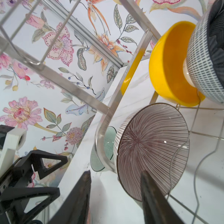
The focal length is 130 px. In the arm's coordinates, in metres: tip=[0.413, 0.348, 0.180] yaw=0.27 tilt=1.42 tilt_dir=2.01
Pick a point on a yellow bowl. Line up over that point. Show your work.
Yellow bowl: at (164, 77)
Going straight down, the gripper lands at: (206, 215)
Offset right in the image ≈ 0.063 m (measured in the arm's xy plane; from this camera angle, the point appears left of the landing spot)
Offset up in the image ≈ 0.100 m
Image right, in the arm's axes = (cos(yaw), sin(yaw)) = (cos(0.27), sin(0.27)) = (0.964, 0.267)
Image up, in the arm's axes = (-sin(yaw), cos(yaw)) = (-0.267, 0.964)
Move = offset right * image right + offset up * image up = 0.063 * (0.964, 0.267) + 0.100 * (-0.267, 0.964) = (0.034, 0.113) m
New position = tip + move = (0.413, 0.348) + (0.034, 0.113) = (0.447, 0.461) m
Distance to move = sqrt(0.034^2 + 0.113^2) = 0.118 m
Lined up before moving (within 0.02 m)? 0.118 >= 0.02, so no
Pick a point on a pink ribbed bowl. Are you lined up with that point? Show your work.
Pink ribbed bowl: at (152, 148)
Going straight down, the gripper lands at: (206, 215)
Offset right in the image ≈ -0.013 m
Offset up in the image ≈ 0.072 m
Image right, in the arm's axes = (cos(yaw), sin(yaw)) = (cos(0.27), sin(0.27)) = (0.964, 0.267)
Image up, in the arm's axes = (-sin(yaw), cos(yaw)) = (-0.267, 0.964)
Move = offset right * image right + offset up * image up = -0.013 * (0.964, 0.267) + 0.072 * (-0.267, 0.964) = (-0.032, 0.066) m
New position = tip + move = (0.413, 0.348) + (-0.032, 0.066) = (0.381, 0.414) m
Distance to move = sqrt((-0.032)^2 + 0.066^2) = 0.073 m
Lined up (within 0.02 m)? 0.073 >= 0.02, so no
